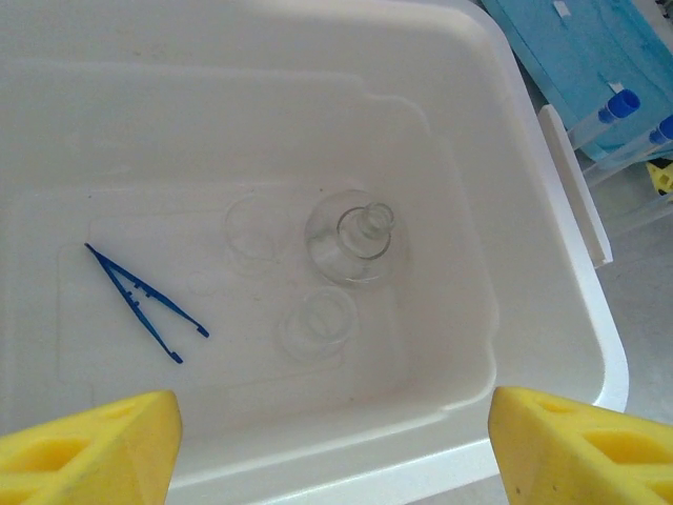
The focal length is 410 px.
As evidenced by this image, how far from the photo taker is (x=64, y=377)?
10.57 inches

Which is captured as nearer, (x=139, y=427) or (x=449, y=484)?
(x=139, y=427)

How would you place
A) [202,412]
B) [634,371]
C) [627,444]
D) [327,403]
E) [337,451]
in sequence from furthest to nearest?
1. [634,371]
2. [327,403]
3. [202,412]
4. [337,451]
5. [627,444]

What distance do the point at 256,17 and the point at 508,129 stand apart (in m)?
0.144

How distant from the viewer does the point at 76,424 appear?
0.073 metres

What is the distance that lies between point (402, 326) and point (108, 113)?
257mm

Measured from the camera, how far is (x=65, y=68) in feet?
0.702

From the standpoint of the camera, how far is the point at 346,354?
32.4 centimetres

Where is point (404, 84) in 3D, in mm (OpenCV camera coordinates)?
(48, -110, 269)

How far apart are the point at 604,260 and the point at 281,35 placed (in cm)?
20.3

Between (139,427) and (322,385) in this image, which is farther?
(322,385)

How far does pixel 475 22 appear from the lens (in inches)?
9.08

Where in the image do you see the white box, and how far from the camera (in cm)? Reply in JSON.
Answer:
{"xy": [575, 195], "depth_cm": 21.5}

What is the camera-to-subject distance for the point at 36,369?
26.6 centimetres

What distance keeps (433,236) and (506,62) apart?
0.371 feet

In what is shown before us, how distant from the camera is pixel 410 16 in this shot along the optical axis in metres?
0.225

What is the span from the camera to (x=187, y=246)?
1.033 ft

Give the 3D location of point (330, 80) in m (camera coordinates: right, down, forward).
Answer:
(0.000, -0.108, 0.258)
